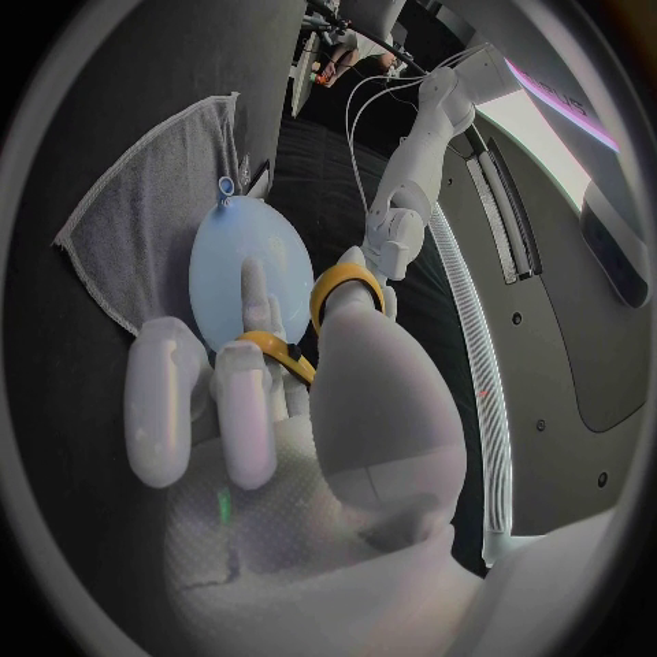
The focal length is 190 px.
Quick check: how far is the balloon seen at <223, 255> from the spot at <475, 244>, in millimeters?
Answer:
1899 mm
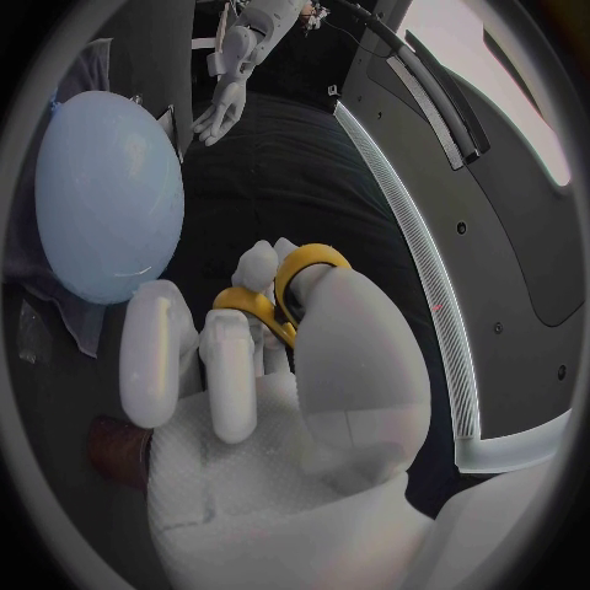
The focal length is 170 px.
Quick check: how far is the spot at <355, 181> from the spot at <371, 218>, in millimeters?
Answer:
386 mm
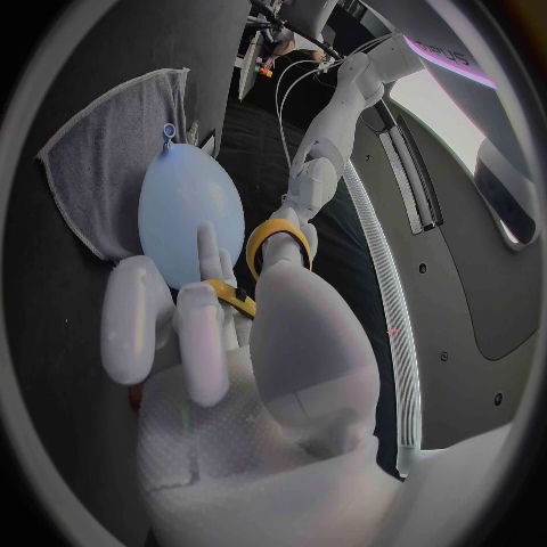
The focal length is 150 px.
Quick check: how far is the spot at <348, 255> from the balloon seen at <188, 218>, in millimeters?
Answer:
1420 mm
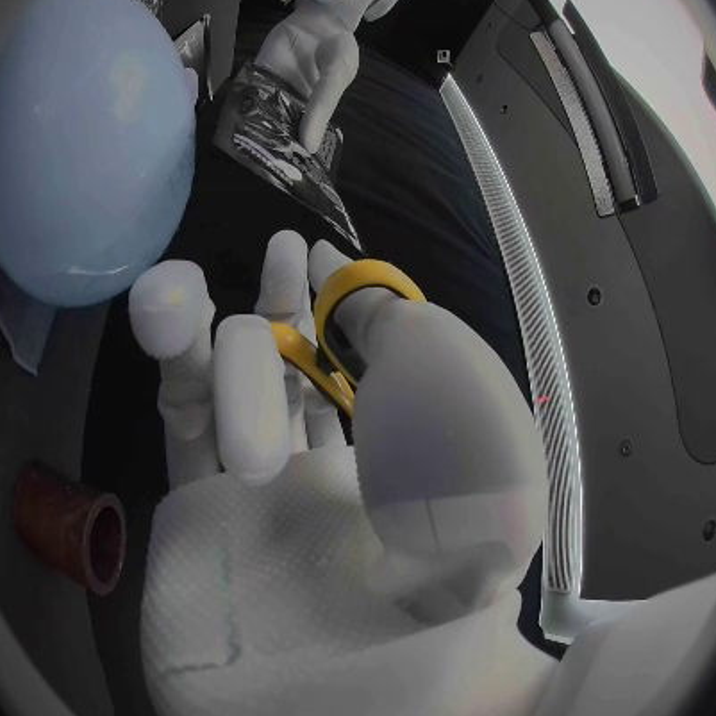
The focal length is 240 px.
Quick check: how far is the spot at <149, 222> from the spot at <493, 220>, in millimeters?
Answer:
1882 mm
